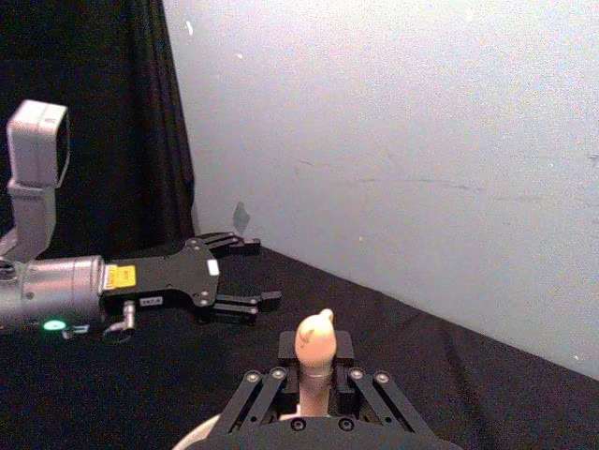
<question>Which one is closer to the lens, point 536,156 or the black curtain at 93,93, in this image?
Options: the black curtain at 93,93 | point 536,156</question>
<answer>point 536,156</answer>
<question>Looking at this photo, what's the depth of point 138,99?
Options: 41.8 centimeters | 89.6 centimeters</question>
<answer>89.6 centimeters</answer>
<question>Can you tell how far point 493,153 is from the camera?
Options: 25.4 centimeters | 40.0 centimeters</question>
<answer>40.0 centimeters</answer>
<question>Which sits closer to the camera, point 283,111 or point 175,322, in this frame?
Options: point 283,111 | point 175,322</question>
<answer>point 175,322</answer>
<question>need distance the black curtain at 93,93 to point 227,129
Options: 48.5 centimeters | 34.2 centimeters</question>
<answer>34.2 centimeters</answer>
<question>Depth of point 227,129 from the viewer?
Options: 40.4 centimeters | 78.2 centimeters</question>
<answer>78.2 centimeters</answer>
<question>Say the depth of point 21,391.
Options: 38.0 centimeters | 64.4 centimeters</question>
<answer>38.0 centimeters</answer>
